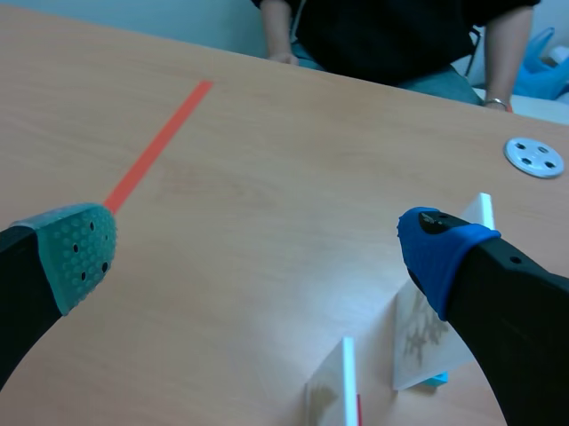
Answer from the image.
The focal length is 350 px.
Input: Compute the depth of point (424, 322) in camera coordinates.
Output: The depth is 24.9 cm.
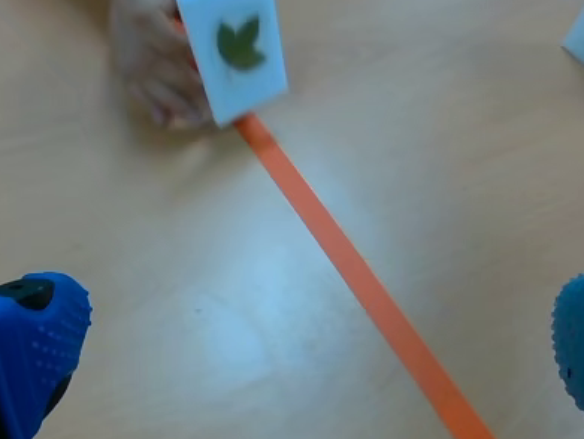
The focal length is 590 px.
Input: Compute the depth of point (335, 381) in camera coordinates.
Output: The depth is 33.2 cm.
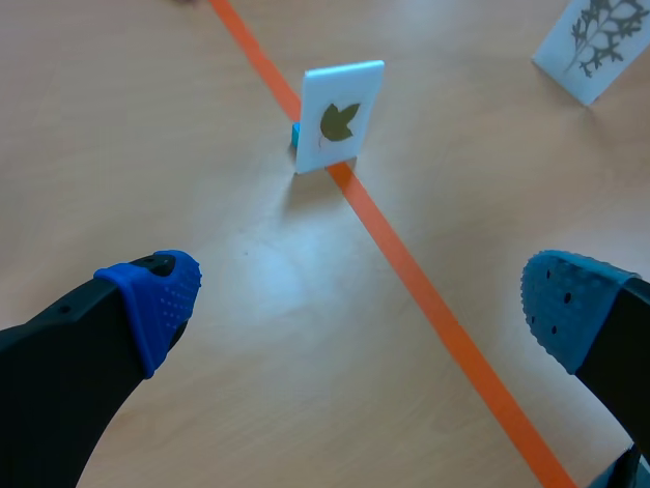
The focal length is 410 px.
Input: Compute the depth of point (363, 404) in camera coordinates.
Output: The depth is 25.5 cm.
